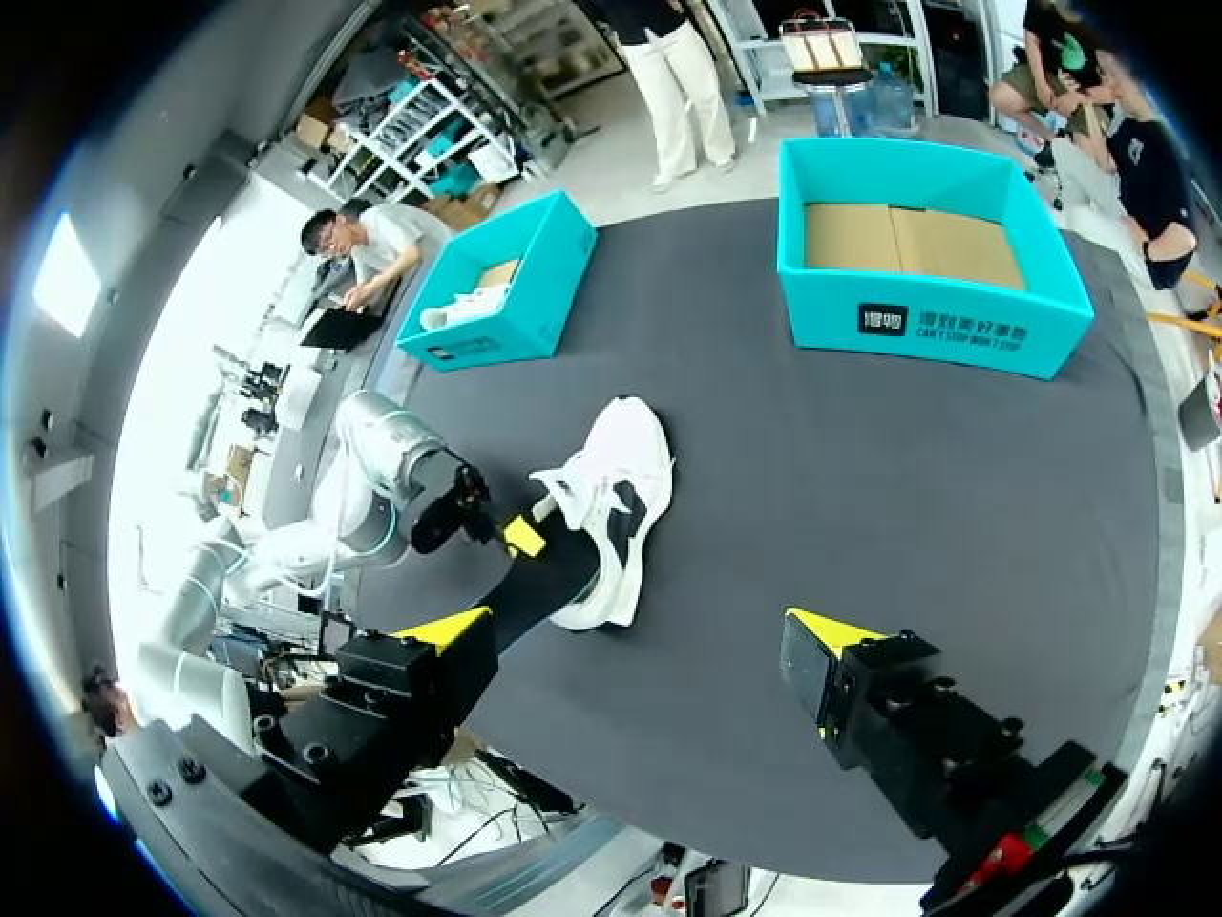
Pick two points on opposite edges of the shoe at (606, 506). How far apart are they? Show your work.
Actual span ≈ 25.5 cm
Edge pixels: (595, 423), (624, 625)
Span in pixels = √((624 − 595)² + (625 − 423)²) = 204 px
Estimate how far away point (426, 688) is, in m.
0.073
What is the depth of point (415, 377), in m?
0.892
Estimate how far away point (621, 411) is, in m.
0.495
